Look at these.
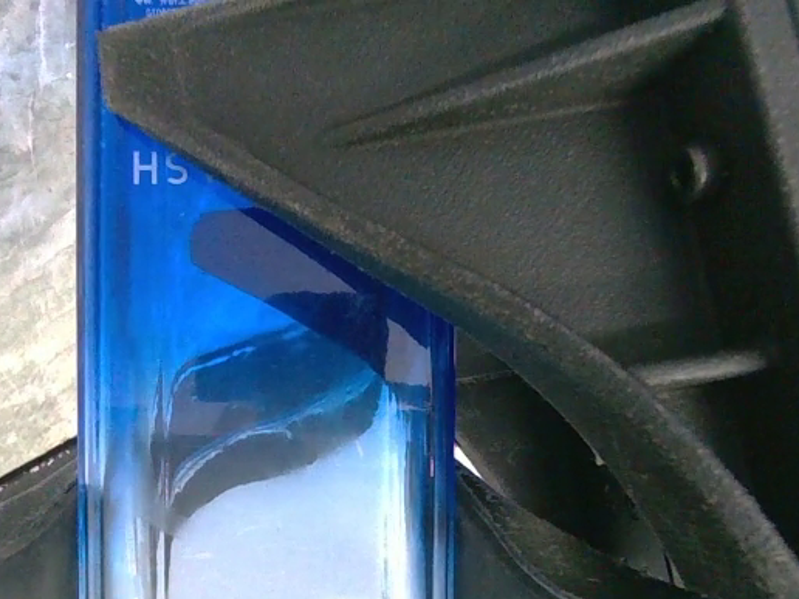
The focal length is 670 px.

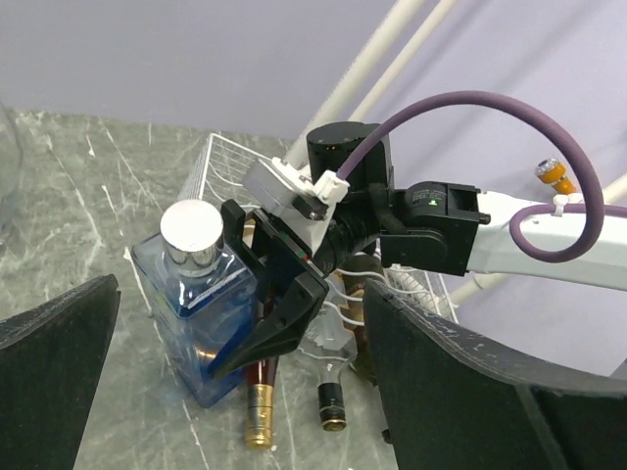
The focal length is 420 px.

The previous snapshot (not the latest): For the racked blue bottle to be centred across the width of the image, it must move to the right.
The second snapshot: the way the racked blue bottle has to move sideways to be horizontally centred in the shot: right.
